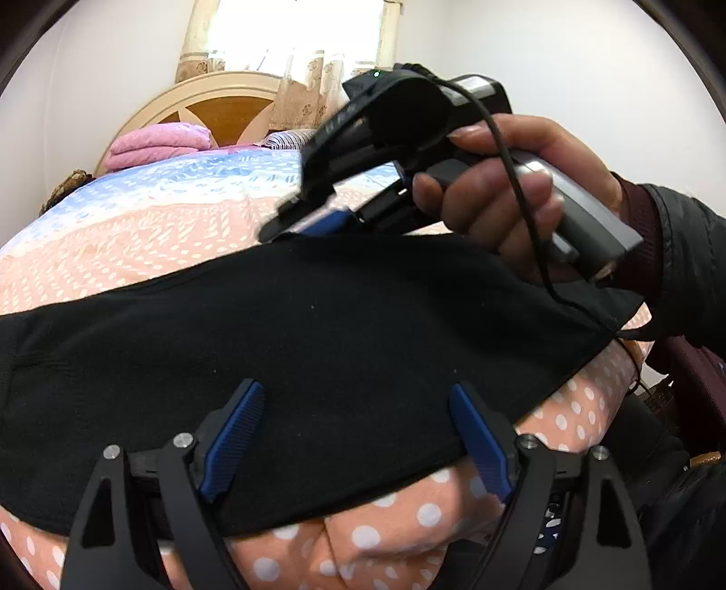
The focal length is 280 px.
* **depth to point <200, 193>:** 39.2 cm.
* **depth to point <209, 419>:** 8.0 cm.
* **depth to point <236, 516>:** 6.7 cm.
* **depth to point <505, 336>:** 14.9 cm.
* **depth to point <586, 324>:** 17.3 cm.
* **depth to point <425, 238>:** 20.2 cm.
